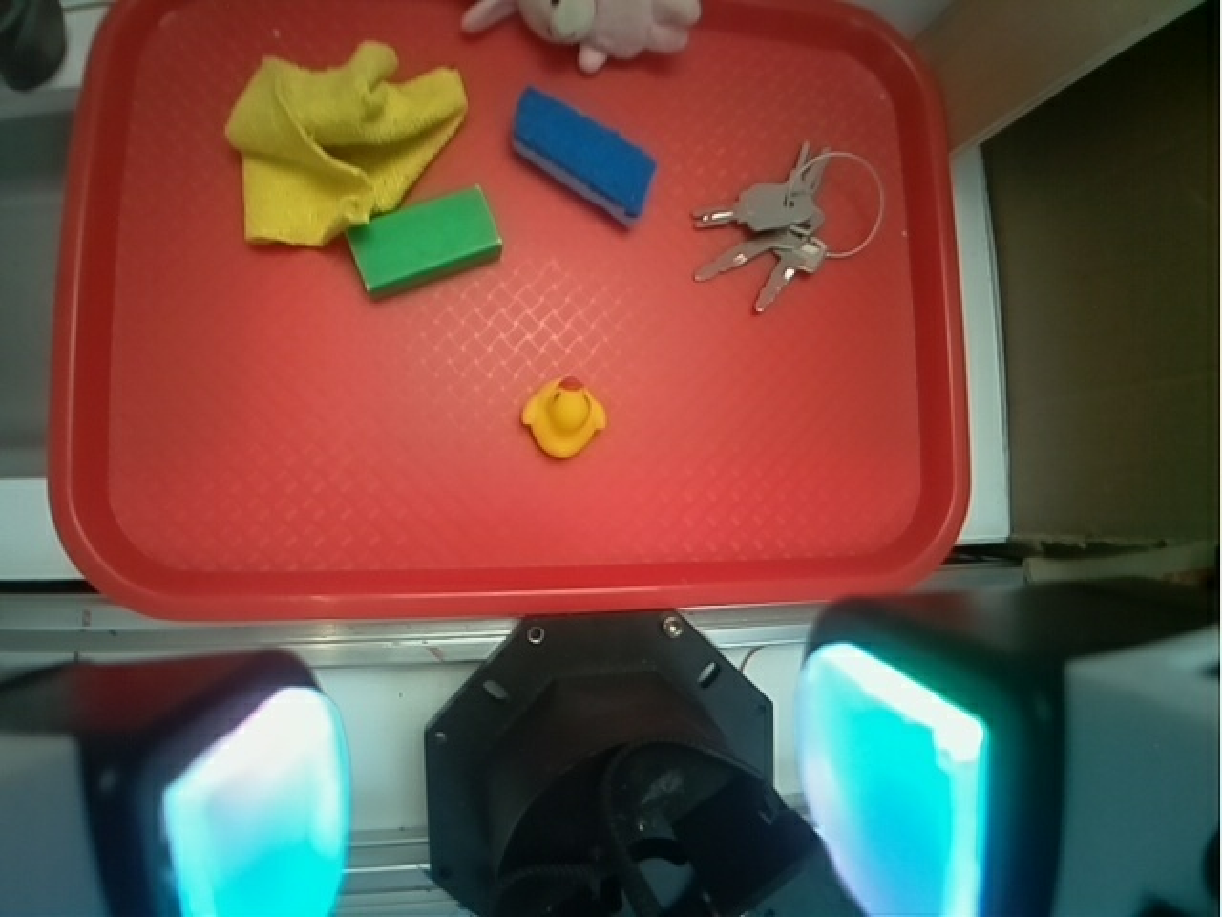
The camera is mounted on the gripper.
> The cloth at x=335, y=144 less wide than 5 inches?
yes
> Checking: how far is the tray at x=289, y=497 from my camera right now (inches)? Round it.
10 inches or so.
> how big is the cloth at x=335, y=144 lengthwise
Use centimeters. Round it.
9 centimeters, roughly.
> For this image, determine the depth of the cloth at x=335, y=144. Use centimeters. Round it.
It's roughly 24 centimeters from the lens.
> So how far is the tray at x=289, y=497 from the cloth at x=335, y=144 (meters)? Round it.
Estimated: 0.14 meters.
